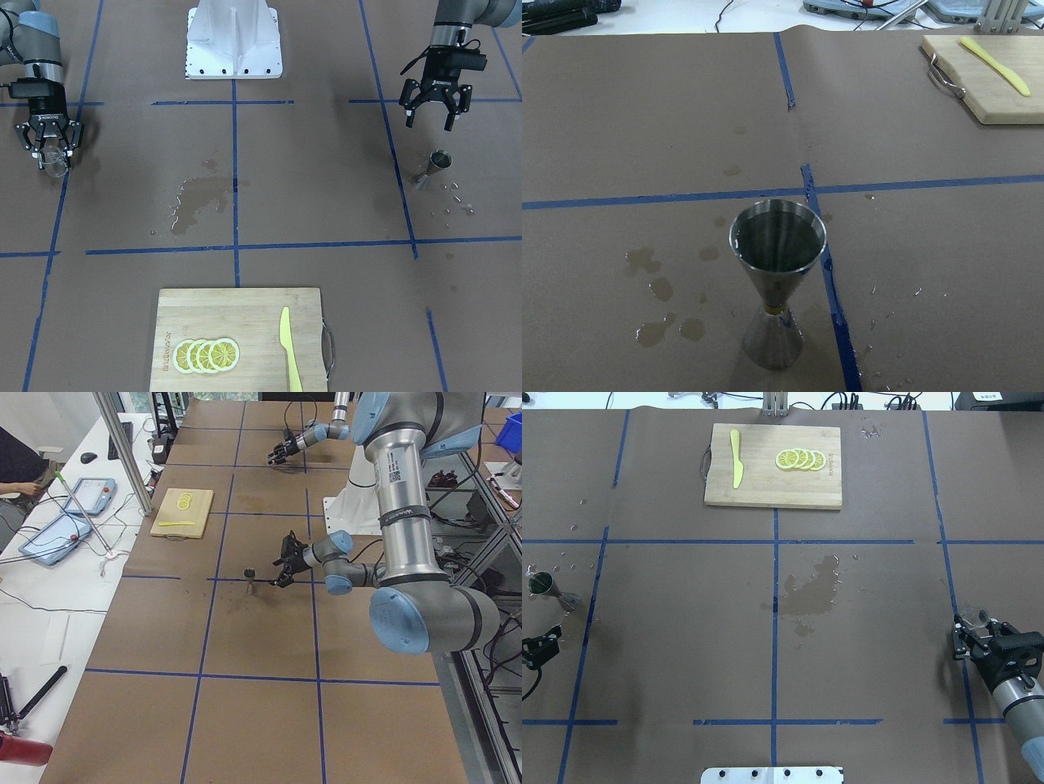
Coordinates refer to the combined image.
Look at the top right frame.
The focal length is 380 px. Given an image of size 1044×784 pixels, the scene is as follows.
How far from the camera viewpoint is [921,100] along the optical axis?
506 mm

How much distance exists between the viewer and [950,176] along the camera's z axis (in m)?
0.40

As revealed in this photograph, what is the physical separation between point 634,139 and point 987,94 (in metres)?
0.44

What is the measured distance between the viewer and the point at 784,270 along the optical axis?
0.21 meters

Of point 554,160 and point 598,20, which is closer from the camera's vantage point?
point 554,160

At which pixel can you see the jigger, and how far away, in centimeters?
[776, 285], 18.3 centimeters

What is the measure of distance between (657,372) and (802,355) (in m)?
0.10

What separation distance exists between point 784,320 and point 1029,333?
182mm

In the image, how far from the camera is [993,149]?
43.3 centimetres

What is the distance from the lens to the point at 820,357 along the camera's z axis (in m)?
0.26

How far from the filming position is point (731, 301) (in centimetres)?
28.8

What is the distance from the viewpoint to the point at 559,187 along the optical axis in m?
0.37

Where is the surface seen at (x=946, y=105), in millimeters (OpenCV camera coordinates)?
(215, -123, 499)

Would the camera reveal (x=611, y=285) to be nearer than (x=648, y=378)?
No

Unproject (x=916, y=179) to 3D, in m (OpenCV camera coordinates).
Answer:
(0.138, -0.020, 0.393)

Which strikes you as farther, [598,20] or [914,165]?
[598,20]

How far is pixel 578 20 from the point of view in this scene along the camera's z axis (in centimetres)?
87.8

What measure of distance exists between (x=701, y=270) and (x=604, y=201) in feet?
0.42
